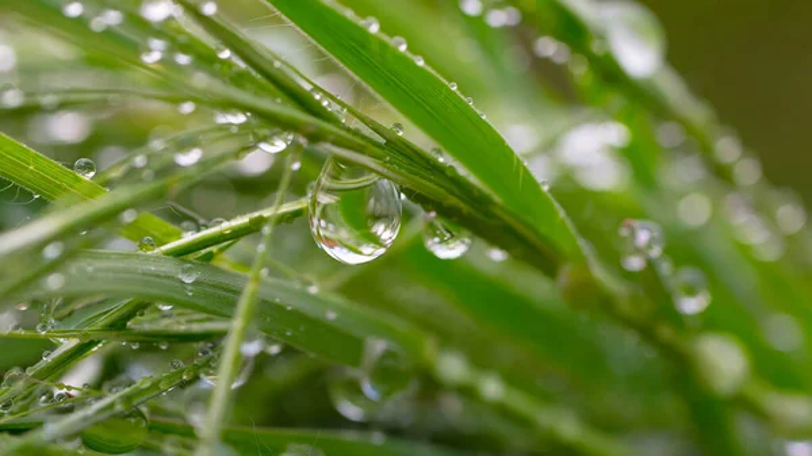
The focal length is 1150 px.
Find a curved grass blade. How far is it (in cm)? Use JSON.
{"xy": [221, 295], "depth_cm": 5.3}
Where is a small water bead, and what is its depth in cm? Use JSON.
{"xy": [353, 213], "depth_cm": 5.3}
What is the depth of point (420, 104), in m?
0.053
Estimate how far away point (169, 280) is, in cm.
5.1
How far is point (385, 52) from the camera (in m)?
0.052
